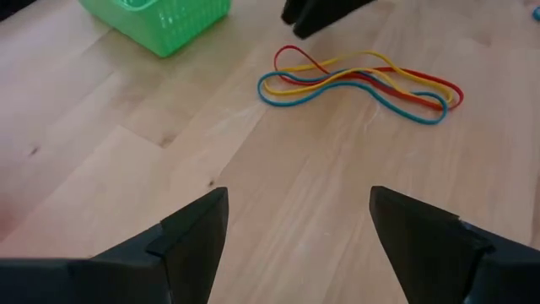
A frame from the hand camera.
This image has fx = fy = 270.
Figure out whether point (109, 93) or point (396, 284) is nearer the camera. Point (396, 284)
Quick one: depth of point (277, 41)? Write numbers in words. Twenty-five centimetres
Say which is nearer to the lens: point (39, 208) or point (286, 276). Point (286, 276)
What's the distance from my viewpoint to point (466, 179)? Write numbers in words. Eighteen centimetres
